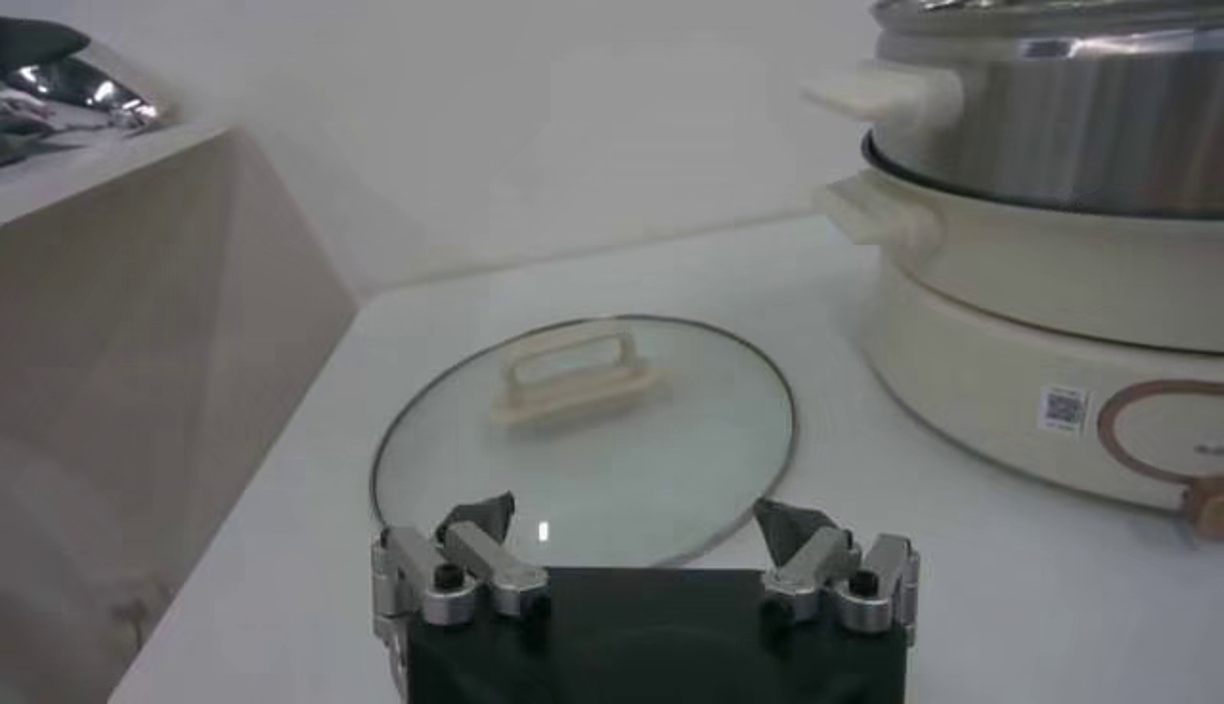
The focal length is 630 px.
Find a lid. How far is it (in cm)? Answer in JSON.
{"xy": [622, 419], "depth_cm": 42.3}
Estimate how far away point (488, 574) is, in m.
0.15
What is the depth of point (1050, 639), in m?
0.26
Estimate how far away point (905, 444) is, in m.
0.36
